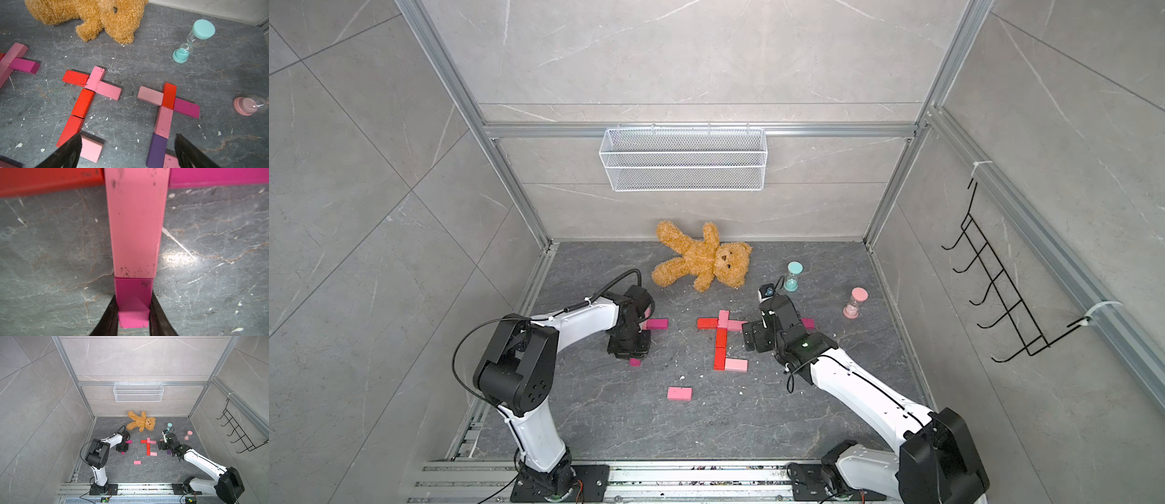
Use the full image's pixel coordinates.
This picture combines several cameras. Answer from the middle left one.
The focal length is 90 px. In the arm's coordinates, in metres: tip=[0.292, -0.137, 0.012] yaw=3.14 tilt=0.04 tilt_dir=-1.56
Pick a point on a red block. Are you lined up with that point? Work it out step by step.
Red block: pixel (49, 179)
Going straight down, the gripper lands at: (134, 301)
Gap right in the image ≈ -0.038 m
Gap up in the image ≈ 0.095 m
Image right, in the arm's axes = (cos(yaw), sin(yaw)) = (cos(3.14), sin(3.14)) = (-1.000, 0.002)
Image up, in the arm's axes = (-sin(yaw), cos(yaw)) = (-0.002, -1.000)
Move = gap right * image right + gap up * image up = -0.038 * (-1.000, 0.002) + 0.095 * (-0.002, -1.000) = (0.038, -0.095) m
New position = tip + move = (0.292, -0.137) + (0.038, -0.095) = (0.330, -0.232) m
Distance to move = sqrt(0.038^2 + (-0.095)^2) = 0.102 m
Lined up (within 0.02 m)? 0.102 >= 0.02, so no
